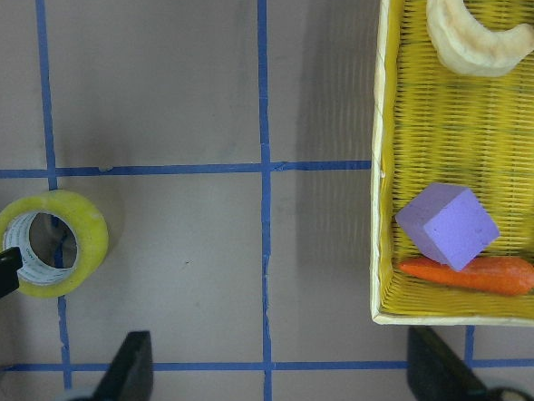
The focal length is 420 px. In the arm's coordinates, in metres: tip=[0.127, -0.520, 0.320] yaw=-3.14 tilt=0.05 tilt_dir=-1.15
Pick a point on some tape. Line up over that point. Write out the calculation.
Tape: at (43, 280)
Going straight down, the gripper lands at: (264, 221)
Offset right in the image ~ -0.244 m
Offset up in the image ~ -0.057 m
Image right, in the arm's axes = (cos(yaw), sin(yaw)) = (cos(-3.14), sin(-3.14)) = (-1.000, -0.002)
Image up, in the arm's axes = (-sin(yaw), cos(yaw)) = (0.002, -1.000)
Move = offset right * image right + offset up * image up = -0.244 * (-1.000, -0.002) + (-0.057) * (0.002, -1.000) = (0.244, 0.057) m
Goal = tip + move = (0.127, -0.520) + (0.244, 0.057) = (0.371, -0.463) m
Distance to move = sqrt(0.244**2 + 0.057**2) = 0.251 m
Lined up to begin with (within 0.02 m)? 0.251 >= 0.02, so no
